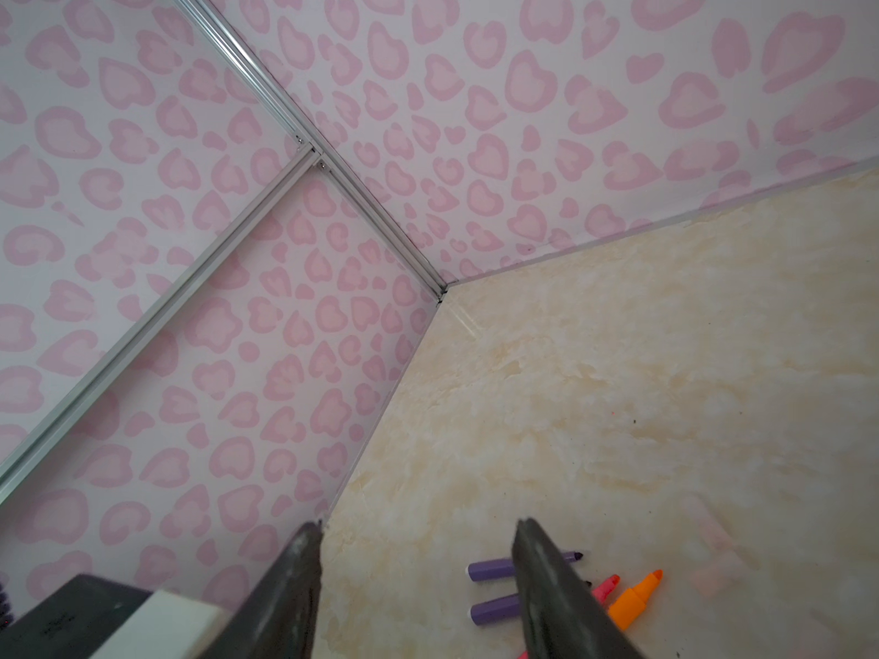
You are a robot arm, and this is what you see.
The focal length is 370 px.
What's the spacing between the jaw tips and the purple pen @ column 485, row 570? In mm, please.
336 mm

